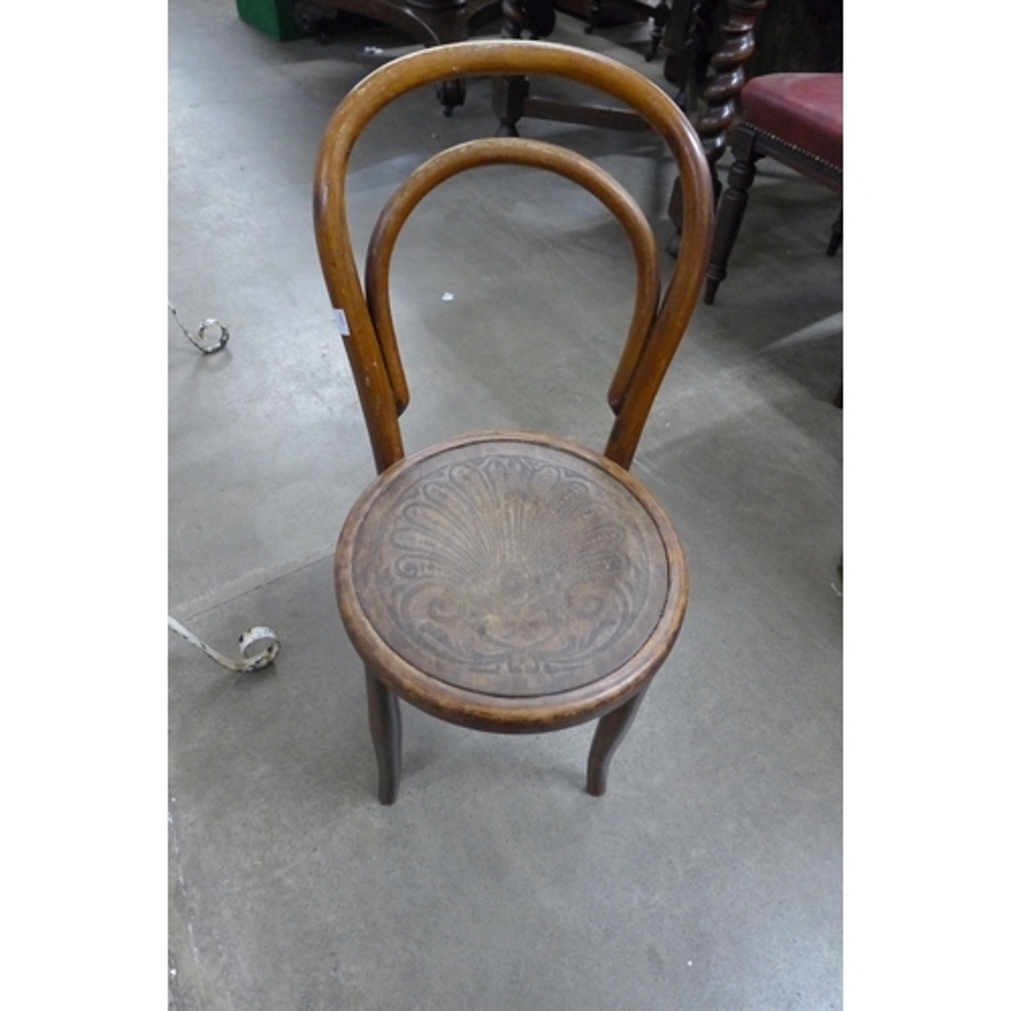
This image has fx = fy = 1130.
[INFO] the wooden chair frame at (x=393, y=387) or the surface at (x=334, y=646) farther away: The surface at (x=334, y=646).
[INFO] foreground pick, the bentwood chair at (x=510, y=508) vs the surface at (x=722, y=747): The bentwood chair at (x=510, y=508).
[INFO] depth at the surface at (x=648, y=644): 99.7cm.
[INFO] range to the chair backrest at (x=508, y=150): 109.6cm.
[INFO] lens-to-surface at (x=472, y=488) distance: 110.6cm.
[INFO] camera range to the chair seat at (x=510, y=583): 102.7cm.
